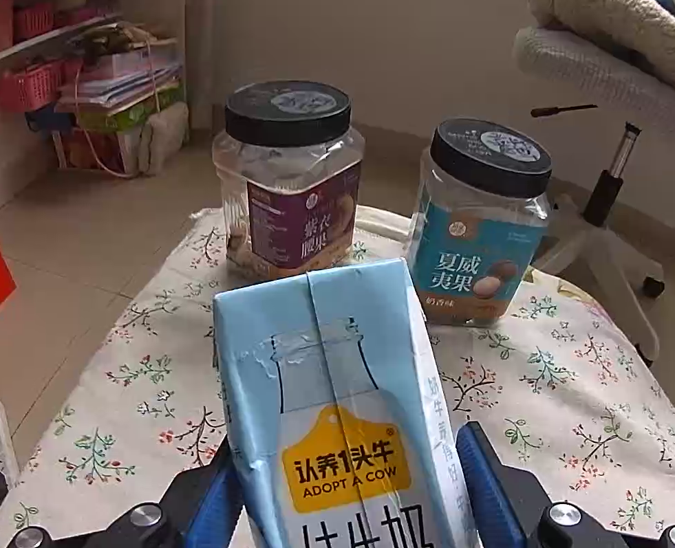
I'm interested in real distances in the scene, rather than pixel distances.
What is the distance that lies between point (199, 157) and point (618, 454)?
1195 millimetres

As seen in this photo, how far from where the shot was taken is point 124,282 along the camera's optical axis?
0.77 m

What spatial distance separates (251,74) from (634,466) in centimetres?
128.1

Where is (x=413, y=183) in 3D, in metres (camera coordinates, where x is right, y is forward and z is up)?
(0.203, 1.117, 0.246)

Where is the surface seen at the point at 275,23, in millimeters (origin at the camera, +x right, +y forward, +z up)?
(-180, 1047, 719)

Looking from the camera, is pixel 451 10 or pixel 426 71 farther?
pixel 426 71

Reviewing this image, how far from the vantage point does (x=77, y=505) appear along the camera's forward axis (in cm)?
21.0

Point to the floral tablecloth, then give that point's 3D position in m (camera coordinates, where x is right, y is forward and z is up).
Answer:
(572,396), at (0.195, 0.304, -0.097)

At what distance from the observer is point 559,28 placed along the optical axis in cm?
47.3

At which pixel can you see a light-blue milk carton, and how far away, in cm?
[358,478], 8.8 cm

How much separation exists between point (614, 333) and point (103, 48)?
116.9 centimetres

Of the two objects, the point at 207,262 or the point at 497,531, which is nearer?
the point at 497,531

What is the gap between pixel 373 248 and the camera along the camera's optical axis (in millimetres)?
428

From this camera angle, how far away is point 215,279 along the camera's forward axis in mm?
384

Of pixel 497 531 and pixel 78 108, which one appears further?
pixel 78 108

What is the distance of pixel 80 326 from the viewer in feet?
2.19

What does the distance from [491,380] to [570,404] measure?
0.07m

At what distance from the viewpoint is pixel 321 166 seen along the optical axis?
297 mm

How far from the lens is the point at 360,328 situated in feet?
0.33
